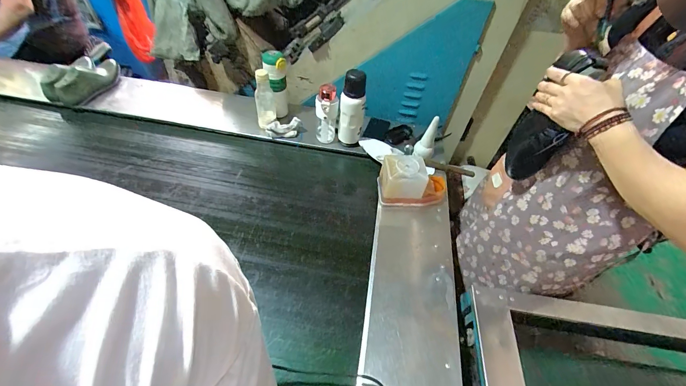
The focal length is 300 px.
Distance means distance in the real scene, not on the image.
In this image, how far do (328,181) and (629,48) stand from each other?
2.509ft

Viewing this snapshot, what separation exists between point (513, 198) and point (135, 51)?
2.388m

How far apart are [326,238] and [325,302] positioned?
0.175 metres

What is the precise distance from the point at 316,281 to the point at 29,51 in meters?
1.660

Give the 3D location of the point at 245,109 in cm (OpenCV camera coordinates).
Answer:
(-34.9, -29.8, 109.3)

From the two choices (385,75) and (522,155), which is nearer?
(522,155)

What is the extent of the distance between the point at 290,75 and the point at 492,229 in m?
0.946

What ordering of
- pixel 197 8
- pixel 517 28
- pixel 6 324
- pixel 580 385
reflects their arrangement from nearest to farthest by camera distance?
pixel 6 324, pixel 580 385, pixel 517 28, pixel 197 8

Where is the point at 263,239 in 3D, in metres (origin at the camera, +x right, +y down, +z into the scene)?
(-0.218, 0.128, 0.835)

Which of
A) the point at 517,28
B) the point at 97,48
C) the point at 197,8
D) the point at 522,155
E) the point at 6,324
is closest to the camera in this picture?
the point at 6,324

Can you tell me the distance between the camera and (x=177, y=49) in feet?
4.290

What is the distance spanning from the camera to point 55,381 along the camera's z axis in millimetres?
137

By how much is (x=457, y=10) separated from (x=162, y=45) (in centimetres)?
119.3

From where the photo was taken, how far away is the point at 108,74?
1143 millimetres

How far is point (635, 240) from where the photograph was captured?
0.594 m

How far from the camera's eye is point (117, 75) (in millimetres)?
1158

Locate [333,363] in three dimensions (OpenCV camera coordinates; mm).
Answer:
(-20, 357, 637)

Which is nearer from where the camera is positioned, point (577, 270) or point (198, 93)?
point (577, 270)

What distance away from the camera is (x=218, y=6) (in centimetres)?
115.3

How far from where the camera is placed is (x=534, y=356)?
2.586 feet

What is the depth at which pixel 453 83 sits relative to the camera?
119.1 centimetres

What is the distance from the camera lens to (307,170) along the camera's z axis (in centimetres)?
102.8

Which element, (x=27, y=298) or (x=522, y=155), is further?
(x=522, y=155)
